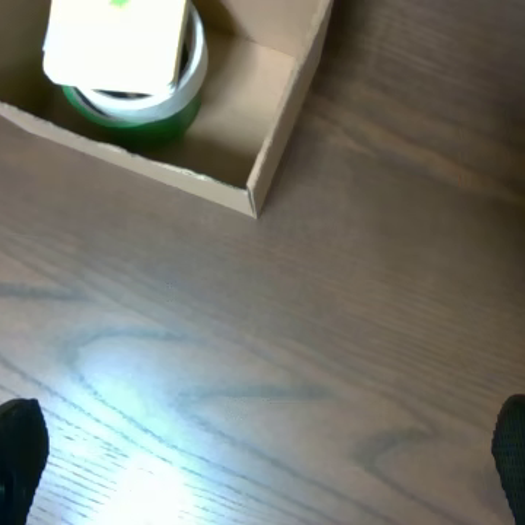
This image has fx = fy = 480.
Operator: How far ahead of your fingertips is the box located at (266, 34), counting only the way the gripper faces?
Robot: Roughly 0.315 metres.
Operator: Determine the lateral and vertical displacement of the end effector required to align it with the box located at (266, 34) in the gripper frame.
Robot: 0.003 metres to the left and 0.079 metres up.
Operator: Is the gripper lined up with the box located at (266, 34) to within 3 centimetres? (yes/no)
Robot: No.
